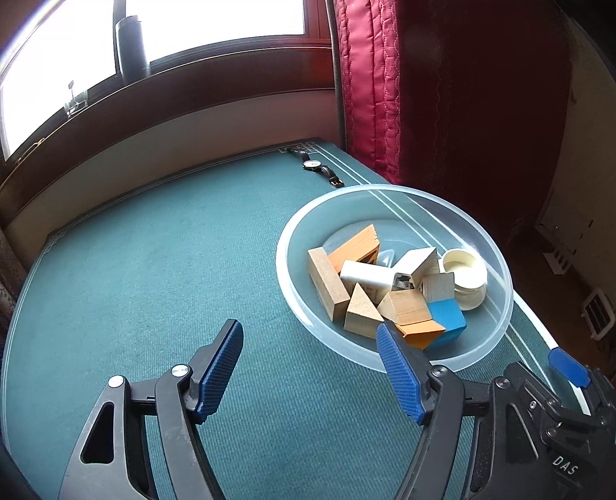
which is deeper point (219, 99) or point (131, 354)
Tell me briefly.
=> The more distant is point (219, 99).
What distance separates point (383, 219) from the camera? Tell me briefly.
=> 28.1 cm, roughly.
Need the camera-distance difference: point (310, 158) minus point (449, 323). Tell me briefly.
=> 27.8 cm farther.
